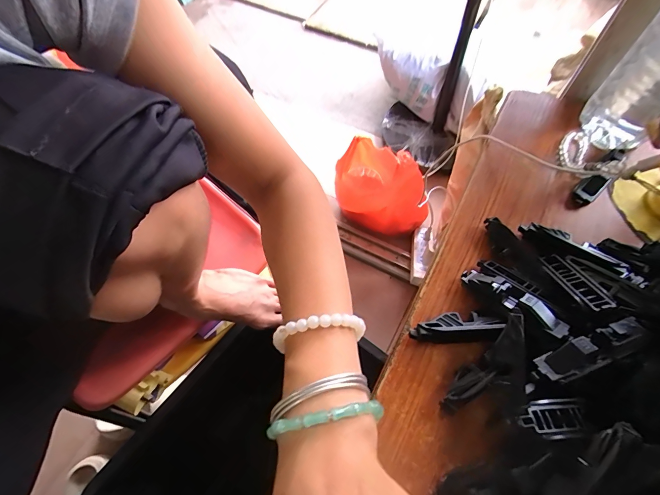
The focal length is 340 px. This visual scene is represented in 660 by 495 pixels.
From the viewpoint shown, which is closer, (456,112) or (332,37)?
(456,112)

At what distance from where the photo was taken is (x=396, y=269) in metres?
0.928

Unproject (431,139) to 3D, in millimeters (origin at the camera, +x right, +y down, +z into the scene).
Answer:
(338, -361, 1148)

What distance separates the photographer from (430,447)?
0.229 m

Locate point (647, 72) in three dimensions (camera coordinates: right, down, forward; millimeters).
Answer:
(276, -152, 299)

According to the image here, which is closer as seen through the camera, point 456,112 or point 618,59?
point 618,59

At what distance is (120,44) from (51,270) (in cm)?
12.9

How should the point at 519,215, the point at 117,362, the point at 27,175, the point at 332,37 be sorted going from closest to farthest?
the point at 27,175 → the point at 519,215 → the point at 117,362 → the point at 332,37

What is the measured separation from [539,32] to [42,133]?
1.909 m

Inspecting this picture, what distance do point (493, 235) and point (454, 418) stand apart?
0.151 meters

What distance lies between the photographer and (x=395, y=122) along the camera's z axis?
1.160 m

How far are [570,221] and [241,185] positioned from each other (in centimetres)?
30.0

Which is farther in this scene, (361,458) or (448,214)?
(448,214)

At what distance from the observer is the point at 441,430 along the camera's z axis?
0.234 meters

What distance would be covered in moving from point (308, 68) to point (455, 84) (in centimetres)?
81.7

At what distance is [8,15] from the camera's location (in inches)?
6.28

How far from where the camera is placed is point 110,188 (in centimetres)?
14.2

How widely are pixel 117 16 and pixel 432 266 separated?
0.270 meters

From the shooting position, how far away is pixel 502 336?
0.234 m

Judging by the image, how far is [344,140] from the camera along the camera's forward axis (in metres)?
1.240

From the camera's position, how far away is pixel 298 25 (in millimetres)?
1554

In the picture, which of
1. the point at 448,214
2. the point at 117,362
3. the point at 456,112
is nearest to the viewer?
the point at 117,362

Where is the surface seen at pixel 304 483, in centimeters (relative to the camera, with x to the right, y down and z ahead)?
(-1.2, 11.3, 16.5)
